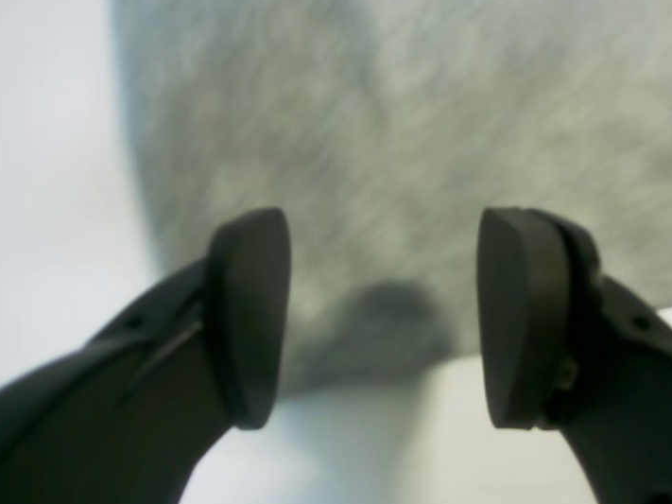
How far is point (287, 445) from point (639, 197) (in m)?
0.108

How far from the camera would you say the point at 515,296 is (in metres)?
0.080

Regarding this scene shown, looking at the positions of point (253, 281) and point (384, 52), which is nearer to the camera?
point (253, 281)

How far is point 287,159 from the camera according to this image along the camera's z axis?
0.448 feet

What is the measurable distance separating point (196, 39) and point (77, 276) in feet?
0.231

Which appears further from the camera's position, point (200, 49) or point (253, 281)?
point (200, 49)

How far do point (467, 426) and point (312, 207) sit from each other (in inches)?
2.60

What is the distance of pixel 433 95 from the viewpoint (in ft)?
0.452

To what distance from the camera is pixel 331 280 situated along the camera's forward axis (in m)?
0.128

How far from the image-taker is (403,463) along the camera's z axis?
0.384ft

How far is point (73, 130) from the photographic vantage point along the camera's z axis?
0.146 metres

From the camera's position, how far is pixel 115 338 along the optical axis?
0.077 meters

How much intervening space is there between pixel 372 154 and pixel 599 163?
6.0cm

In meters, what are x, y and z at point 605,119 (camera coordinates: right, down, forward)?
(0.073, -0.036, 0.132)

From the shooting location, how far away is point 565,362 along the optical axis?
0.079m

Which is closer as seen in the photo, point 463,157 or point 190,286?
point 190,286

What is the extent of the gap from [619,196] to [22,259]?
154mm

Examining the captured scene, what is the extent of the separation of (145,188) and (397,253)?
0.067 meters

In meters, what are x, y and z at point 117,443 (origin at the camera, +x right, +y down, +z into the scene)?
(-0.028, 0.025, 0.069)

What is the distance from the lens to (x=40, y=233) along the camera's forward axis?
14.0 cm

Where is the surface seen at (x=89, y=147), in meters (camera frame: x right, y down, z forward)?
(-0.064, -0.027, 0.144)
